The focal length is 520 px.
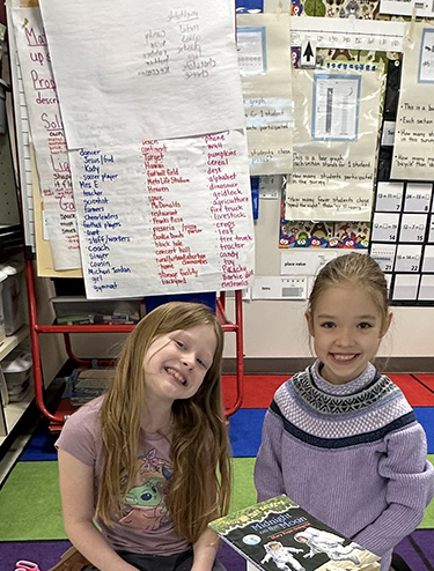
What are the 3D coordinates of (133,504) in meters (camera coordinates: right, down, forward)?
(-0.18, 0.46, 1.06)

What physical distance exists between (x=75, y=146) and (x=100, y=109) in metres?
0.14

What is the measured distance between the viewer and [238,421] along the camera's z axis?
221 centimetres

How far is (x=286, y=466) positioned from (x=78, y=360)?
1.81 m

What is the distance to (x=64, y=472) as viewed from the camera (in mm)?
998

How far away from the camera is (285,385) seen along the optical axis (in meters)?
1.13

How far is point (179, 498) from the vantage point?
1044 mm

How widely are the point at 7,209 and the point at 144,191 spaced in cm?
73

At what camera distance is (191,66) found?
1795mm

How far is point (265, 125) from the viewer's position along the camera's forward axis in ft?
8.05

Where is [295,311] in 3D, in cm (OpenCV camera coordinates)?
(41, 14, 269)

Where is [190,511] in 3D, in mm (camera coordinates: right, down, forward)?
(-57, 482, 1057)

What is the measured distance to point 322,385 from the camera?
3.44 feet

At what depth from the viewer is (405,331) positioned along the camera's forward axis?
276 centimetres

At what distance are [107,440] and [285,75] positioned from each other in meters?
1.95

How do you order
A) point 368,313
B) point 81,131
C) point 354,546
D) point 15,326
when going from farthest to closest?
point 15,326, point 81,131, point 368,313, point 354,546

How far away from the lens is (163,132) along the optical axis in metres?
1.81

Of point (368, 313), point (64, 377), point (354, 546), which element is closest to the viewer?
point (354, 546)

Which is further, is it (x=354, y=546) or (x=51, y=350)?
(x=51, y=350)

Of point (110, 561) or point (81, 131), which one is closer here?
point (110, 561)

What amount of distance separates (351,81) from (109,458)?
6.90 ft

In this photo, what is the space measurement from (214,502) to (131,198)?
3.56ft

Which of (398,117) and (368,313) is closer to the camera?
(368,313)
